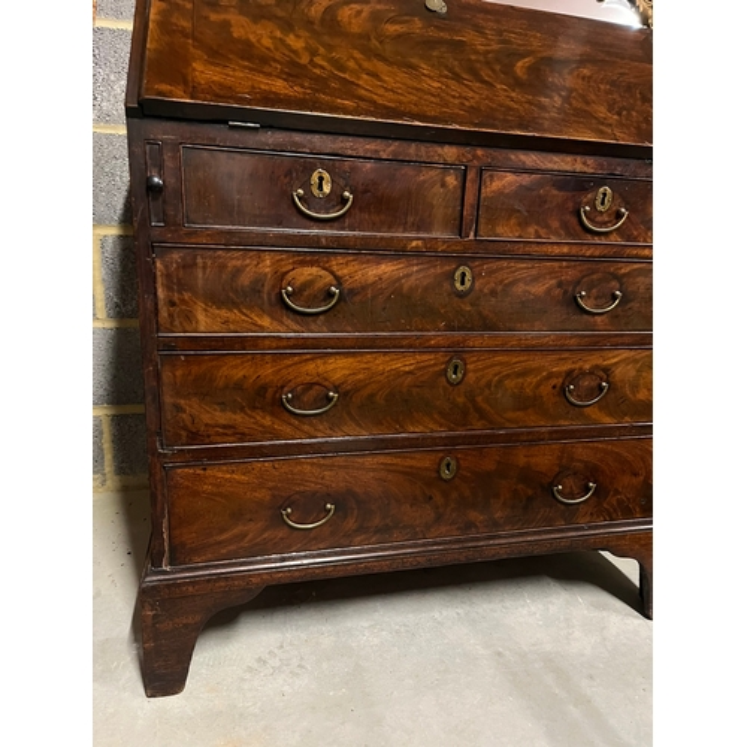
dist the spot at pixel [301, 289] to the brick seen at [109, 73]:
3.0 feet
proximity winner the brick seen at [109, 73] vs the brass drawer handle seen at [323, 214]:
the brass drawer handle
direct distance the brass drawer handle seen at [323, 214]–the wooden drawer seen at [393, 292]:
0.6 feet
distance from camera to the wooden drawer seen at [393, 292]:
4.2 feet
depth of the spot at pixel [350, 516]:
4.4 feet
